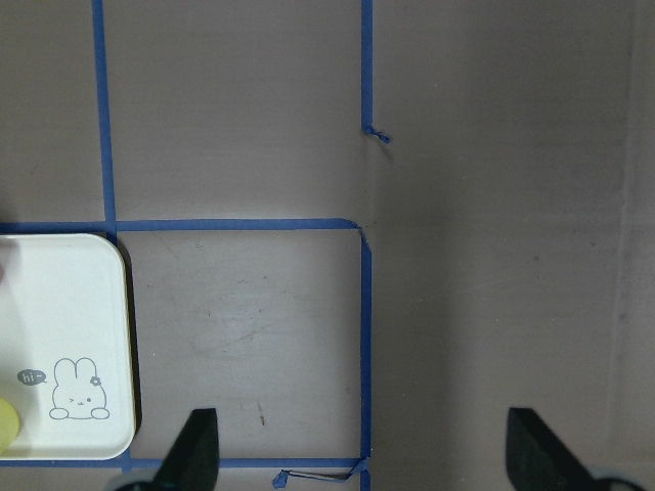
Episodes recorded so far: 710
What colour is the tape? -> Blue
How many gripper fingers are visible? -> There are two gripper fingers visible.
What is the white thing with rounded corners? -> A tray
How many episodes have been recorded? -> 710 episodes
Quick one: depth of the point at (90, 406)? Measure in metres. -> 0.468
